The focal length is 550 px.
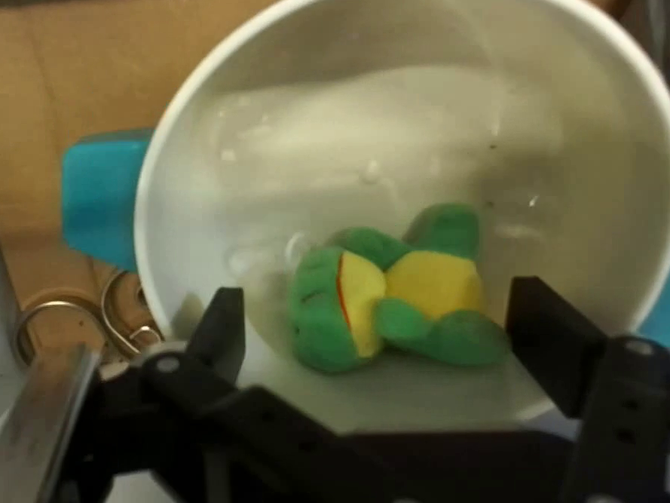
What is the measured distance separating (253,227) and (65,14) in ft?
0.285

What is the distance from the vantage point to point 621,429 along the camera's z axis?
0.088 meters

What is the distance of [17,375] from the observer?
196 millimetres

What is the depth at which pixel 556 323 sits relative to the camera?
135mm

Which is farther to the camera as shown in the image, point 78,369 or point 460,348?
point 460,348

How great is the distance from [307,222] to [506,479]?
0.364 feet

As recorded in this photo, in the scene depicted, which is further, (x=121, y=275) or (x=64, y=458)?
(x=121, y=275)

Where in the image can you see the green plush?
(406, 286)

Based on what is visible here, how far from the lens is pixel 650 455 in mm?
82

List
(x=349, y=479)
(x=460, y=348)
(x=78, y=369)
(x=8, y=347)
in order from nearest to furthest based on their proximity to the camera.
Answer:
(x=349, y=479) < (x=78, y=369) < (x=460, y=348) < (x=8, y=347)

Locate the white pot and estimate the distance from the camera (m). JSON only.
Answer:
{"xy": [377, 124], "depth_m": 0.172}

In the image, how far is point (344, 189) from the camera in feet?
0.587

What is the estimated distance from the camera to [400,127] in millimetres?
173

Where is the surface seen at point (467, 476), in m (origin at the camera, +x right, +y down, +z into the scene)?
(0.019, 0.033, 0.083)

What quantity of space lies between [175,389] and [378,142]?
0.105 meters

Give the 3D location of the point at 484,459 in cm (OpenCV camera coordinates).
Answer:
(2.2, 3.1, 8.6)

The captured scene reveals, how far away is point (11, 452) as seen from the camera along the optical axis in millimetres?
81

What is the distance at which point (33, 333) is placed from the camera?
0.199 meters
